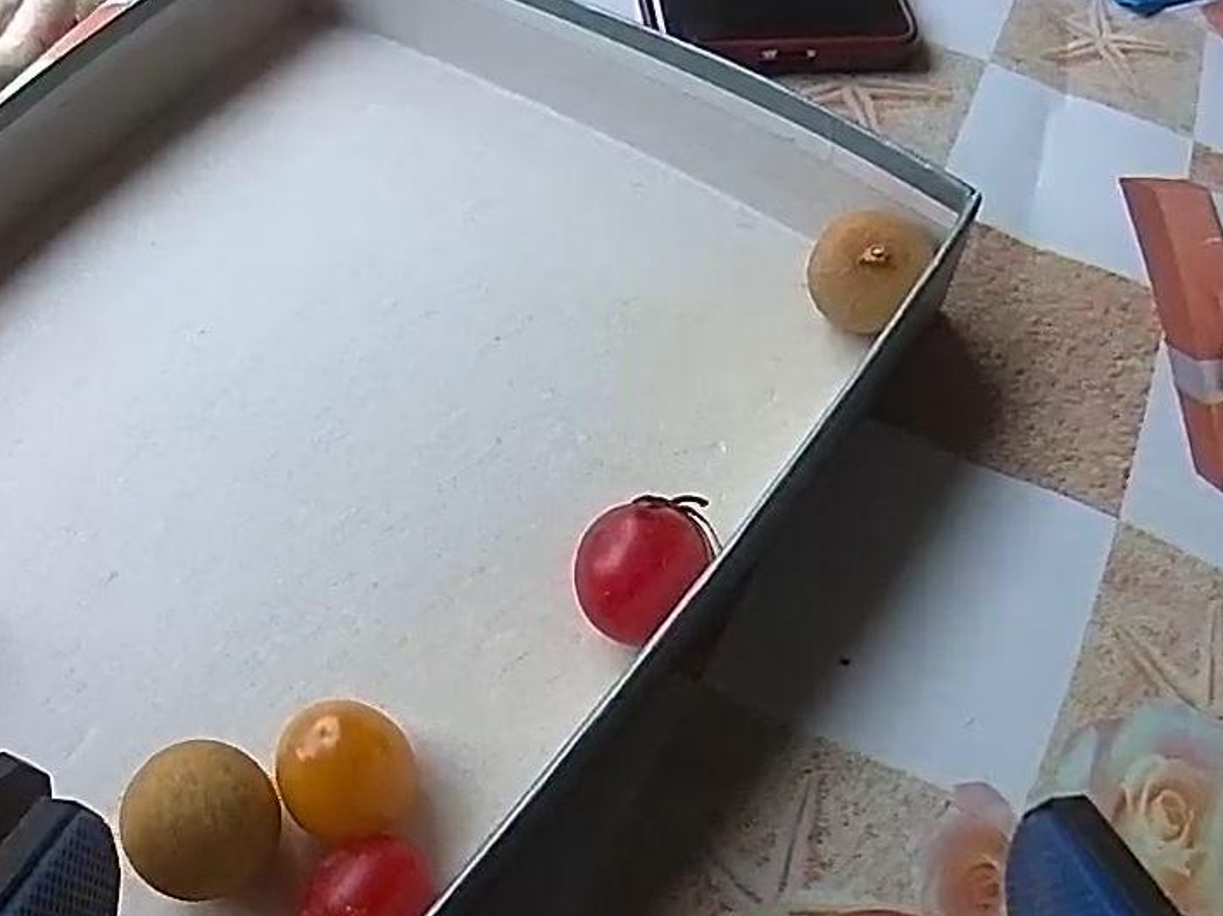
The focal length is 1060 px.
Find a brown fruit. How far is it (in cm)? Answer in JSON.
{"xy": [866, 259], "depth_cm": 19.7}
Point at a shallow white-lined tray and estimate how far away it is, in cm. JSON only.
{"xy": [244, 376], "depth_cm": 22.0}
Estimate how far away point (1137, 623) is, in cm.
18.3
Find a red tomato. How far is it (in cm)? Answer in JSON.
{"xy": [370, 890], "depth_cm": 15.3}
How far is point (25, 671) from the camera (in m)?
0.189
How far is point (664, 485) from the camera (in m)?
0.203
